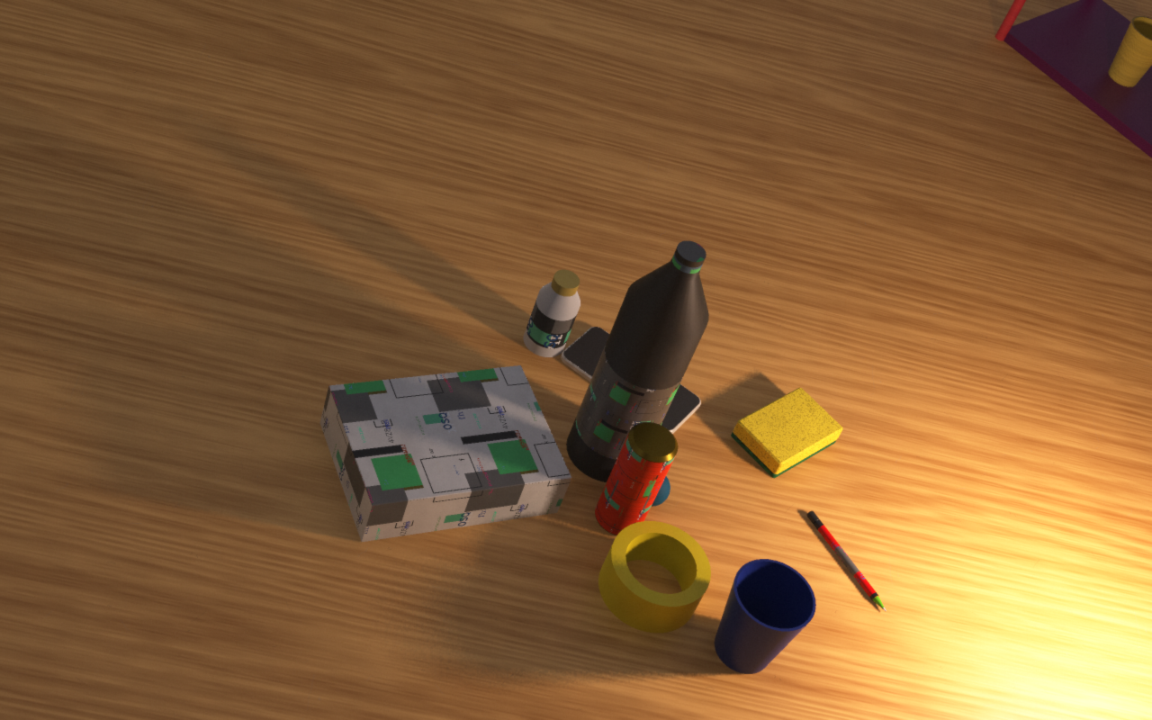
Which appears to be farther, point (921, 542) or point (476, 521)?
point (921, 542)

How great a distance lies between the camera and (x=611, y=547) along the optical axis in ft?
5.543

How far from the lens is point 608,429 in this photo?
175.3 cm

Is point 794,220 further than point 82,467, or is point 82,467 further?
point 794,220

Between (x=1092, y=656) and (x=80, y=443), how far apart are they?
1.103 meters

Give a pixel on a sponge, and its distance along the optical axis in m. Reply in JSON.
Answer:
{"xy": [787, 432], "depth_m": 1.897}

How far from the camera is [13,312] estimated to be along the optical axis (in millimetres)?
1750

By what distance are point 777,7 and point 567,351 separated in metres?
0.899

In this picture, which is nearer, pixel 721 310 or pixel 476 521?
pixel 476 521

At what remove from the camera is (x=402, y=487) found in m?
1.650

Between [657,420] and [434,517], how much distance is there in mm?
259

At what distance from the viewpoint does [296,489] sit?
1691mm

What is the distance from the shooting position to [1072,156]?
2.503 metres

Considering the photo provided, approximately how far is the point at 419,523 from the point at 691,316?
0.345m

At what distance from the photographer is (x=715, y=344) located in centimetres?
200.7

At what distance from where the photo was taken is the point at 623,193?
2.157m

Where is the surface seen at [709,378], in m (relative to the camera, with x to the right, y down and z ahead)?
(0.158, 0.022, 1.964)

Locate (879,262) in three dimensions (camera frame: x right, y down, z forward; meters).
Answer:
(0.403, -0.130, 2.202)
